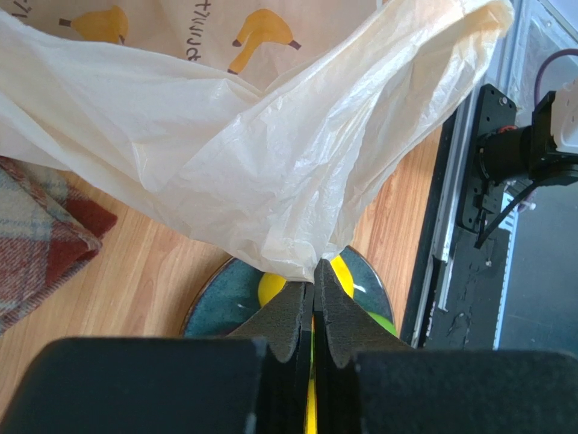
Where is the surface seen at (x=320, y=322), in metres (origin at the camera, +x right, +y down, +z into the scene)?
(0.007, 0.024, 0.088)

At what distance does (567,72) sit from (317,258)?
0.703 meters

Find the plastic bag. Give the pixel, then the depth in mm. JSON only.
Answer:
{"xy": [224, 154], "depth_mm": 108}

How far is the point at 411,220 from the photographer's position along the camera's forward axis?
1.426 ft

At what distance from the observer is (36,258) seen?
0.242m

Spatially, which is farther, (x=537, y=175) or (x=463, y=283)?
(x=463, y=283)

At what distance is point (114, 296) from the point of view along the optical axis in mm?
297

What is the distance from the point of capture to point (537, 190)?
0.544 meters

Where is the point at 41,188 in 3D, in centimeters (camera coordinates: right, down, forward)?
(-15.5, -1.8, 25.4)

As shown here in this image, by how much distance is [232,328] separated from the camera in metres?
0.321

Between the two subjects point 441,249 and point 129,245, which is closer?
point 129,245

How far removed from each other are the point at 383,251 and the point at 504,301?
0.694 ft

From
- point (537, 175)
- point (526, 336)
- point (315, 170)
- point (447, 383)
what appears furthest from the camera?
point (526, 336)

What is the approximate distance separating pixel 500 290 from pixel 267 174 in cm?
48.5

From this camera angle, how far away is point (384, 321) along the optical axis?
35.3 centimetres

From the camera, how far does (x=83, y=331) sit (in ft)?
0.942

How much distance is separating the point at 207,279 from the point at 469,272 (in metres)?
0.322

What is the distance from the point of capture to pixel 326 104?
11.1 centimetres
